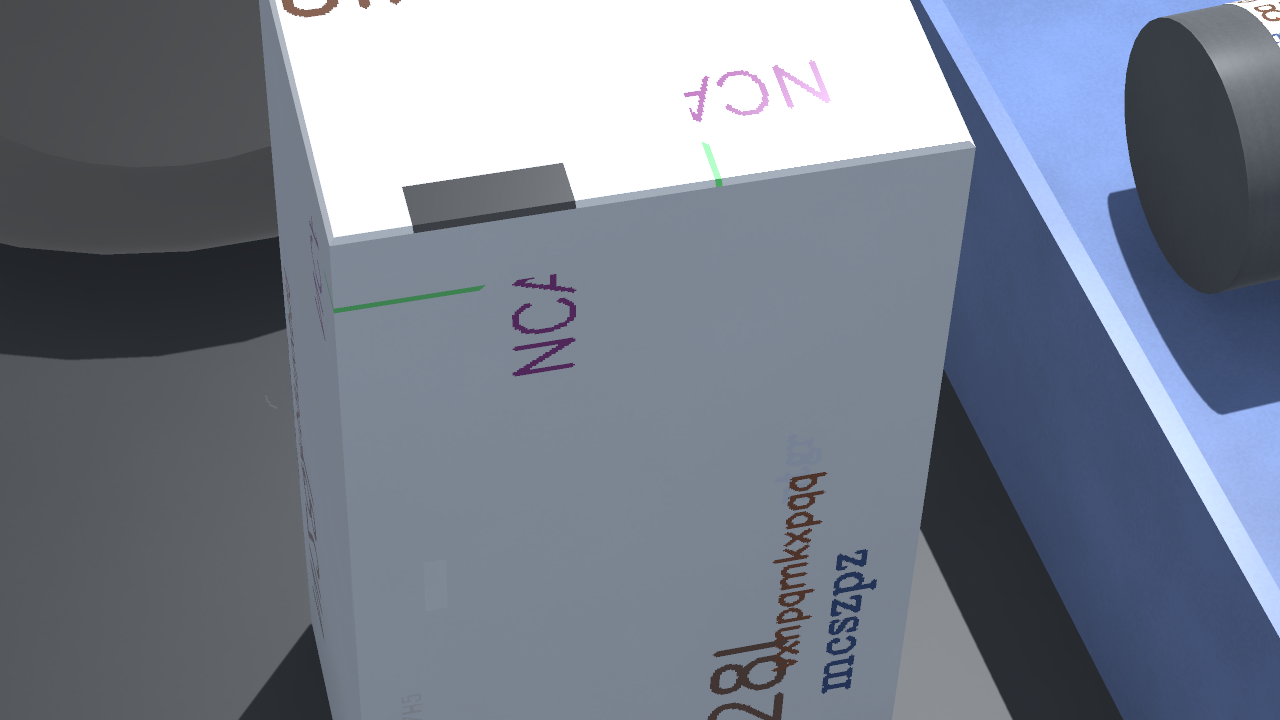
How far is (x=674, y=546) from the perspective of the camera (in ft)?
1.67

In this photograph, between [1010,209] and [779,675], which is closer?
[779,675]

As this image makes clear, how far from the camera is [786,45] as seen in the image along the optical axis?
469 mm

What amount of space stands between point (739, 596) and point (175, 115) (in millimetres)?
235

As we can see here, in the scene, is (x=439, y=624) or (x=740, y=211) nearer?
(x=740, y=211)

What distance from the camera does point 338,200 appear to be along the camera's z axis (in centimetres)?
44.5

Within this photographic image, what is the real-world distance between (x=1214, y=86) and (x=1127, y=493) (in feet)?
0.35

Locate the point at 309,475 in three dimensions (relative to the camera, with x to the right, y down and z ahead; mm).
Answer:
(-58, 20, 553)

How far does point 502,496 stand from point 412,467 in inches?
0.69

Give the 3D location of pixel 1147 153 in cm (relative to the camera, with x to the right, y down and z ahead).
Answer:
(11.0, -4.5, 67.9)

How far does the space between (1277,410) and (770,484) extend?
0.19m

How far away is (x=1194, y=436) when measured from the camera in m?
0.65

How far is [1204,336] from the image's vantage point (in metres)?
0.67

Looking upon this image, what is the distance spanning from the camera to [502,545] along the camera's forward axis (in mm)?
499

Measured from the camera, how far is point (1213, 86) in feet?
2.10

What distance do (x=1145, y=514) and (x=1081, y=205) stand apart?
13.8 cm

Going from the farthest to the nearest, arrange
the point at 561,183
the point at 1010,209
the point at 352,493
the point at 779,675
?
the point at 1010,209, the point at 779,675, the point at 352,493, the point at 561,183

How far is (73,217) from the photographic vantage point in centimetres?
66.3

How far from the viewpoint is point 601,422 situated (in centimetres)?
48.2

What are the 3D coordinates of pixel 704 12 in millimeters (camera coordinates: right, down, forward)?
(10, -52, 474)

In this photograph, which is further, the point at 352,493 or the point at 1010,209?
the point at 1010,209

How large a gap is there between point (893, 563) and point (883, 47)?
3.93 inches

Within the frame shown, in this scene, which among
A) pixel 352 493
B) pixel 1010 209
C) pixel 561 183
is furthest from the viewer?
pixel 1010 209
